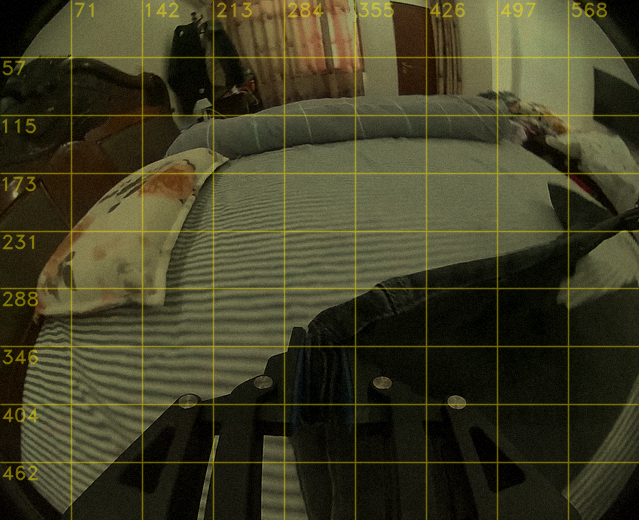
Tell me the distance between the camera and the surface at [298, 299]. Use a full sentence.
The distance between the lens and the surface at [298, 299] is 309 millimeters.
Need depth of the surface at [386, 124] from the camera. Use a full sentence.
The depth of the surface at [386, 124] is 806 millimeters.
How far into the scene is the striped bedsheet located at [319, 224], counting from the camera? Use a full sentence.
Measured from the camera, the striped bedsheet located at [319, 224] is 425 millimeters away.
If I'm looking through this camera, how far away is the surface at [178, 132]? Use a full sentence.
From where the picture was taken, the surface at [178, 132] is about 1179 millimeters away.
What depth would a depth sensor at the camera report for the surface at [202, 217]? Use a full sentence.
The surface at [202, 217] is at a depth of 497 millimeters.
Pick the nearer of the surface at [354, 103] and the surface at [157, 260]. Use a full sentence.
For the surface at [354, 103] versus the surface at [157, 260], closer to the camera is the surface at [157, 260].
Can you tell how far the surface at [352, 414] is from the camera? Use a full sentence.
Relative to the camera, the surface at [352, 414] sits at a depth of 64 millimeters.
